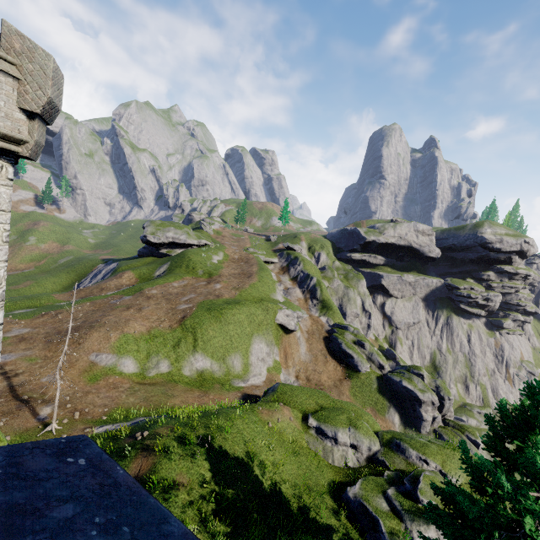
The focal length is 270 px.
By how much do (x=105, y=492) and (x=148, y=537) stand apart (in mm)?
378

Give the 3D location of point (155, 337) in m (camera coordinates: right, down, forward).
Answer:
(-11.60, 6.89, 27.41)

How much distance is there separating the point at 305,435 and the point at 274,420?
285cm

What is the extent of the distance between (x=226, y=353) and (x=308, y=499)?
16.1 m

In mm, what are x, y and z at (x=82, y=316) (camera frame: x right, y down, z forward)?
(-19947, 4975, 28688)

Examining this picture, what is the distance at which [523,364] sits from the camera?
203 ft

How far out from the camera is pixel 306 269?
178ft

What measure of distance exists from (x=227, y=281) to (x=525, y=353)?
244 feet

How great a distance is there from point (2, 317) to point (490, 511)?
17.3 meters

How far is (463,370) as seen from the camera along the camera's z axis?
60281 millimetres

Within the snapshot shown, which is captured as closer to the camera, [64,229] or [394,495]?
[394,495]

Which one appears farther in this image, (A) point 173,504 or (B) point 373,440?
(B) point 373,440

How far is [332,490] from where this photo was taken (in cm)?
1628

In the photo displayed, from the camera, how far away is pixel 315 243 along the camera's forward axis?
6969 cm

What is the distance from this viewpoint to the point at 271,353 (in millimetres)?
32531

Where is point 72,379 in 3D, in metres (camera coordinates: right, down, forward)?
(-15.47, 8.58, 21.20)

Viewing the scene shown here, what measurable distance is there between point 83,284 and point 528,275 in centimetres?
9888

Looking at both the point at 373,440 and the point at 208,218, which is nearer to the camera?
the point at 373,440

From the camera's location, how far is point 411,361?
60.6 metres

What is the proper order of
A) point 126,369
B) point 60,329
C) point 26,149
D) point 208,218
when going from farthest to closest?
1. point 208,218
2. point 60,329
3. point 126,369
4. point 26,149

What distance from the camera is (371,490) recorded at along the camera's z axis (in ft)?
50.1

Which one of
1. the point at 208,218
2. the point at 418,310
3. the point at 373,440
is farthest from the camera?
the point at 208,218

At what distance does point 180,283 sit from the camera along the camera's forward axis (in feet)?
129
